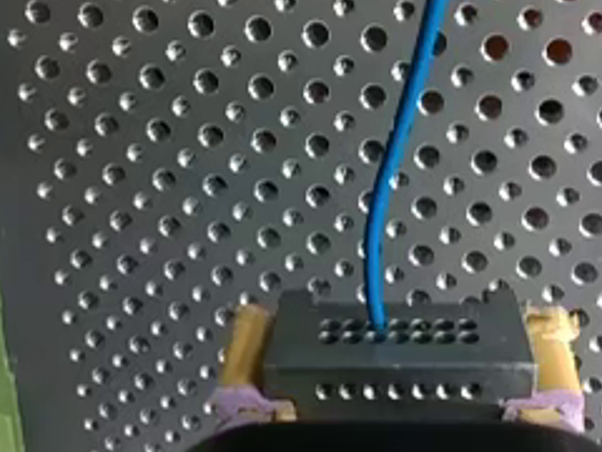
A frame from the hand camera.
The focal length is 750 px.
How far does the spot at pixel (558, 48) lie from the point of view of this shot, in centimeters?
23.3 centimeters
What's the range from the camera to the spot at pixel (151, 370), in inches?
13.4 inches
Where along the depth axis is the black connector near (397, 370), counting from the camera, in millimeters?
106 millimeters
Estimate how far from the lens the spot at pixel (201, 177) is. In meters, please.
0.291 meters
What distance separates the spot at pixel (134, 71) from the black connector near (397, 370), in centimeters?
19.9 centimeters
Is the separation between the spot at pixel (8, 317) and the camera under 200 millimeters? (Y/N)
N
